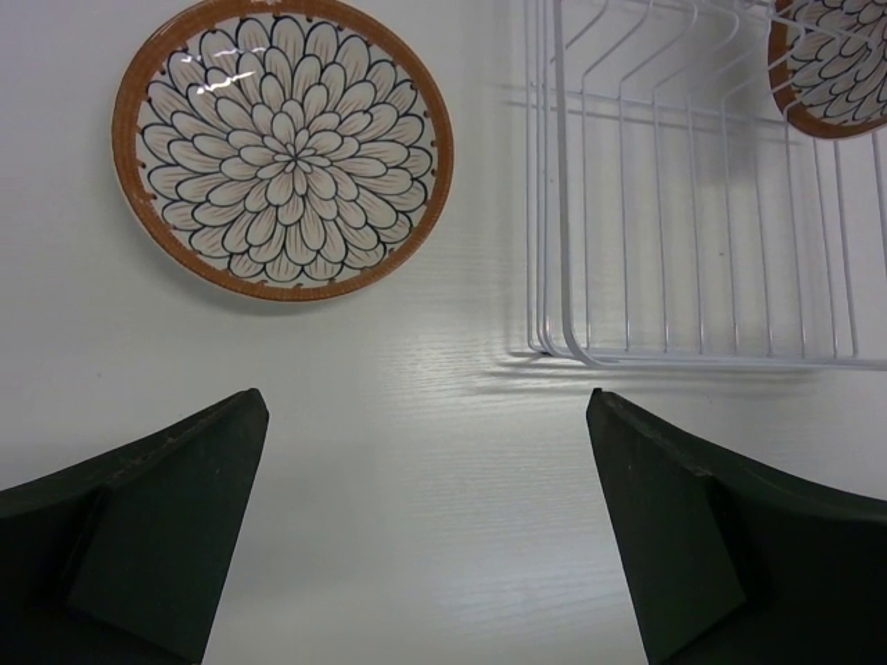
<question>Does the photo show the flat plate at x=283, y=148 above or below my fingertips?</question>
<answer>Above</answer>
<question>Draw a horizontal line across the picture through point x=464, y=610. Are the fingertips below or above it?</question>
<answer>Above</answer>
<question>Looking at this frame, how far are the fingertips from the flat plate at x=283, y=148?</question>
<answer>About 26.8 cm</answer>
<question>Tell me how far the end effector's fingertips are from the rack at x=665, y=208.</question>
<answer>About 34.7 cm</answer>
